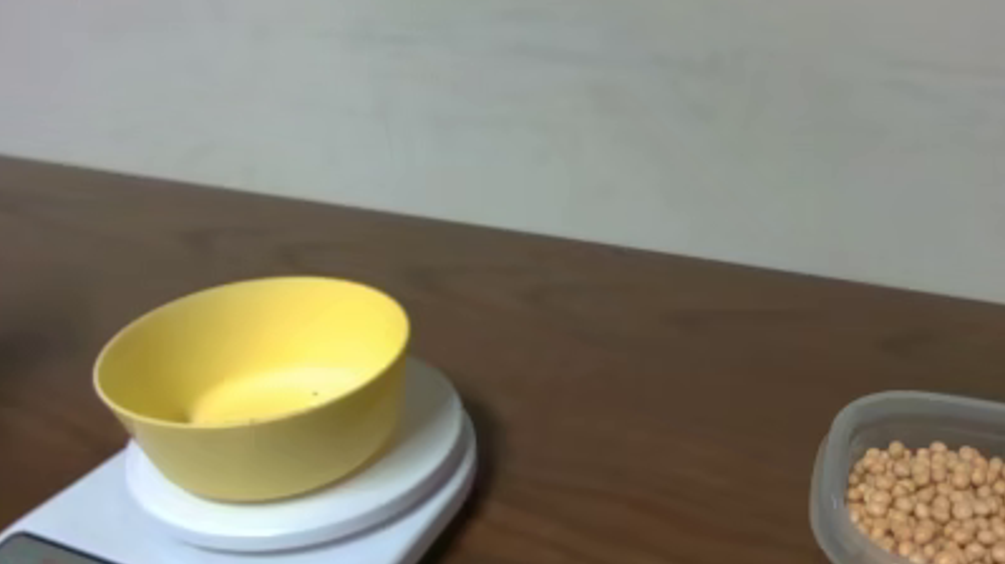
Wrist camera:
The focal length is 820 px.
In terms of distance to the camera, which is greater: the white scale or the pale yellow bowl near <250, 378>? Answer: The pale yellow bowl
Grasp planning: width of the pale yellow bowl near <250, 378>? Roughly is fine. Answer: 111 mm
